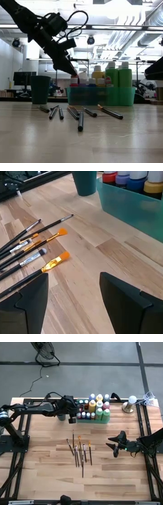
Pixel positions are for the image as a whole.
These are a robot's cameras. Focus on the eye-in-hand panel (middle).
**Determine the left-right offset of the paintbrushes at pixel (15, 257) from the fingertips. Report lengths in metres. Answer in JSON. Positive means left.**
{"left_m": 0.103}

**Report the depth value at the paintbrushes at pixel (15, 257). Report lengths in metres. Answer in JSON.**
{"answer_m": 0.287}

